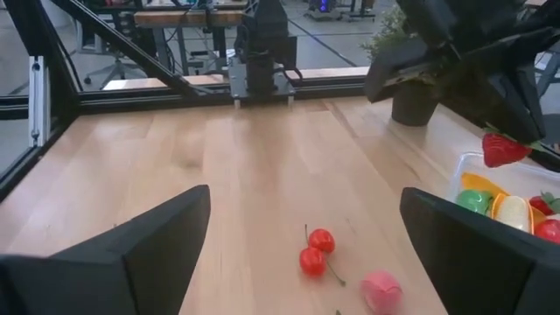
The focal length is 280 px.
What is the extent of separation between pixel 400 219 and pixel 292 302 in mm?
160

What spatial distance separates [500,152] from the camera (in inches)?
8.69

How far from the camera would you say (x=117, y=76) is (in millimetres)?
2863

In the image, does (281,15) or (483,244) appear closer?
(483,244)

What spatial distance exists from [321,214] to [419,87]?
280 mm

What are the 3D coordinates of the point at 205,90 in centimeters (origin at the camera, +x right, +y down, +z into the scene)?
(-15.0, -13.5, 57.7)

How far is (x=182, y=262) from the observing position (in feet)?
0.271

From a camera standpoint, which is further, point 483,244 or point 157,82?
point 157,82

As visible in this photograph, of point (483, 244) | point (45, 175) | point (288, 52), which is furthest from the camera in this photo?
point (288, 52)

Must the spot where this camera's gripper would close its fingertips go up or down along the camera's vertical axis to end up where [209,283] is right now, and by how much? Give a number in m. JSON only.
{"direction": "down", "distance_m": 0.096}

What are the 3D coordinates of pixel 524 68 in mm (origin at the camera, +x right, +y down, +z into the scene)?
(188, -67, 215)

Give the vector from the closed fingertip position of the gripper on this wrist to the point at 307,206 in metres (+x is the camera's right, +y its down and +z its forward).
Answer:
(0.024, 0.041, 0.230)

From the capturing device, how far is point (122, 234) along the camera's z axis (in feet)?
0.217

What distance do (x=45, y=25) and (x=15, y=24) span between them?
37 mm

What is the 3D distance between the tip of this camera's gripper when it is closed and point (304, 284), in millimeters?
177

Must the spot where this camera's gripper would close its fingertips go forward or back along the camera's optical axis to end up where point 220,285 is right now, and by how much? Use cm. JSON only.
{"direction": "forward", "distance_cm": 14.6}

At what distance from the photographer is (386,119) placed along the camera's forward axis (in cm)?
53.2

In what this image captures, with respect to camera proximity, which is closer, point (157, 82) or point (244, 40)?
point (244, 40)

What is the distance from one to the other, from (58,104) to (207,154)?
0.308 m

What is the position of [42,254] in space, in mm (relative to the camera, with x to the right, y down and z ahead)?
(-236, 97, 281)

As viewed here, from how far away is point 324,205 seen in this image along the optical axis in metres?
0.342

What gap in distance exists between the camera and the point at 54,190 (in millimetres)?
362

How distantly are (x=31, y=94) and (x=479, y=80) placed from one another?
0.614 metres

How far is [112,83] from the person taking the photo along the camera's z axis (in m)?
0.678

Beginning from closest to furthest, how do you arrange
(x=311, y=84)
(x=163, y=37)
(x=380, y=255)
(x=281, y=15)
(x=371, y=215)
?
1. (x=380, y=255)
2. (x=371, y=215)
3. (x=281, y=15)
4. (x=311, y=84)
5. (x=163, y=37)

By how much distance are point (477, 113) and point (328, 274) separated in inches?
7.42

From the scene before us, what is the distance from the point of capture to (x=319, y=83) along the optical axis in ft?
2.075
